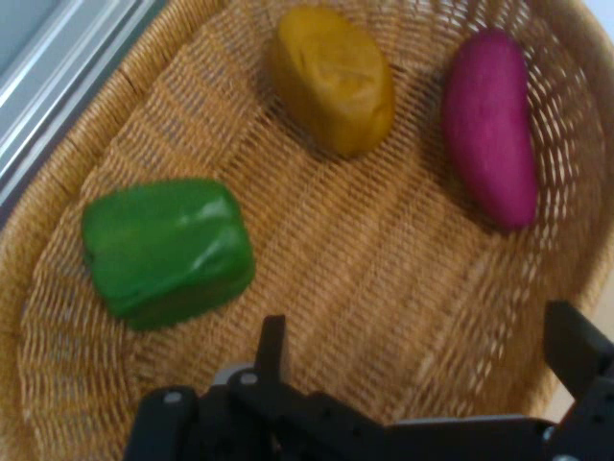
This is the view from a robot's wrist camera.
What's the straight distance from the brown potato at [334, 79] over to the magenta sweet potato at [489, 126]?
about 0.086 m

Tell me how far into the scene the surface at [468, 266] sits, measured from the camera.
about 0.327 m

Estimate the real-world distance between the green pepper at [168, 251] and the basket floor at [385, 268].
about 0.123 m

Farther one, the green pepper at [168, 251] or the basket floor at [385, 268]?
the basket floor

Distance from the surface at [468, 206] to the surface at [295, 90]?
about 0.119 m

Find the depth of the magenta sweet potato at [489, 126].
about 0.309 m

